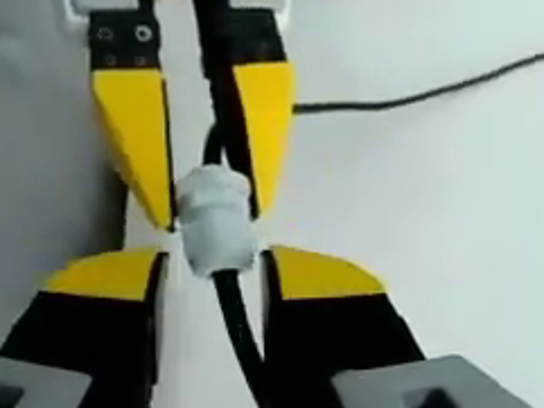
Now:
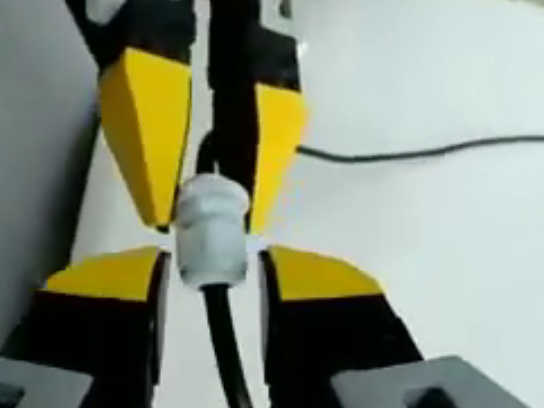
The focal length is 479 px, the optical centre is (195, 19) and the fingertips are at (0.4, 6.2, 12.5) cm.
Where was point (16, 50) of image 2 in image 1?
[39, 62]
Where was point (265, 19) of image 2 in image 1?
out of view
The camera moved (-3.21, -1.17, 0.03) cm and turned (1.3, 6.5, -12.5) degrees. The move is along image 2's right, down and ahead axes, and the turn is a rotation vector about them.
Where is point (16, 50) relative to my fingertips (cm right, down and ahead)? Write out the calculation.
Match in image 1: (39, 62)
Lens distortion: small
With the camera's turn undone = (39, 62) rotated by (-1.3, -6.5, 12.5) degrees = (-31, 33)
Parallax in x = -31 - 16 = -47 px
Pixels from centre = -31 - 195 = -226 px
Depth = (focal length * move right - pixels from centre * move ahead) / parallax = (479 * (-3.21) - (-226) * 0.03) / (-47) = (-1537.59 - (-6.78)) / (-47) = -1530.81 / (-47) = 32.6 cm
Right of the camera: about -12.8 cm
Down from the camera: about 2.2 cm
From the fingertips = (right, down, depth) - fingertips = (-12.8, 2.2, 32.6) - (0.4, 6.2, 12.5) = (-13.2, -4.0, 20.1) cm
Between the fingers? no
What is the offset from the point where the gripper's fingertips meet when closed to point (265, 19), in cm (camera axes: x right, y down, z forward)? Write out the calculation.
Match in image 1: out of view, so can't triangulate
Estimated depth: about 16.5 cm
Right of the camera = (x - centre x) * depth / focal length = (265 - 195) * 16.5 / 479 = 2.4 cm
Down from the camera = (y - centre y) * depth / focal length = (19 - 19) * 16.5 / 479 = 0.0 cm
From the fingertips = (right, down, depth) - fingertips = (2.4, 0.0, 16.5) - (0.4, 6.2, 12.5) = (2.0, -6.2, 4.0) cm
Between the fingers? no
